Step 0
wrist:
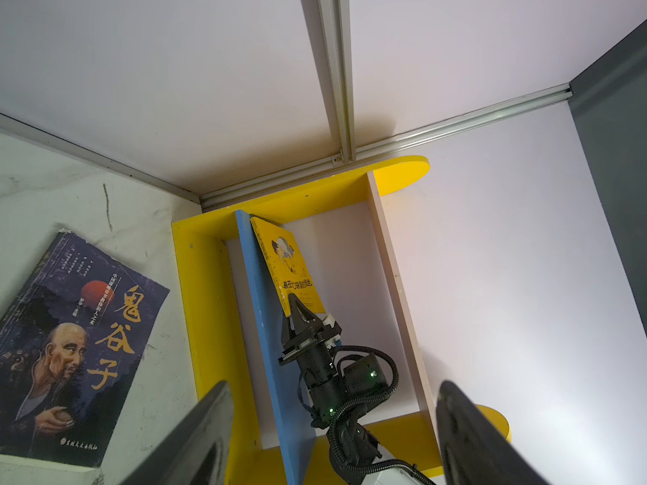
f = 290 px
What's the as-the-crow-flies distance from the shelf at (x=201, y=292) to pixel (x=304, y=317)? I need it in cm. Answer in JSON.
{"result_cm": 23.1}
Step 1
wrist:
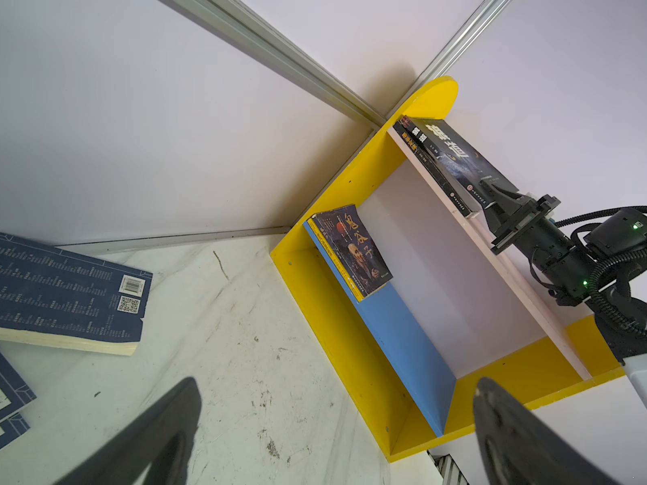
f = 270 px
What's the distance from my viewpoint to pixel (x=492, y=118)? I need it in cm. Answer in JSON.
{"result_cm": 57.6}
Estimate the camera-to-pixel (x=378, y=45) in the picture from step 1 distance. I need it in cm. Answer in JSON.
{"result_cm": 47.3}
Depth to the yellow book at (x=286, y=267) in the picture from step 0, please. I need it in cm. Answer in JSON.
{"result_cm": 62.6}
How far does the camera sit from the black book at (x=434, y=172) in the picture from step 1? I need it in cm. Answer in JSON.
{"result_cm": 47.3}
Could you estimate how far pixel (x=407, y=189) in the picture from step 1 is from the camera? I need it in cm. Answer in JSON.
{"result_cm": 69.6}
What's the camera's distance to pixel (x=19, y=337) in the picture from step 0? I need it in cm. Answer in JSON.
{"result_cm": 29.4}
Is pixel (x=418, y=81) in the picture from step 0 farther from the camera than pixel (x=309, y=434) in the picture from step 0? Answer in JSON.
{"result": false}
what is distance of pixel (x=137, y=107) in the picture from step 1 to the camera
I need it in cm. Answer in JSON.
{"result_cm": 34.2}
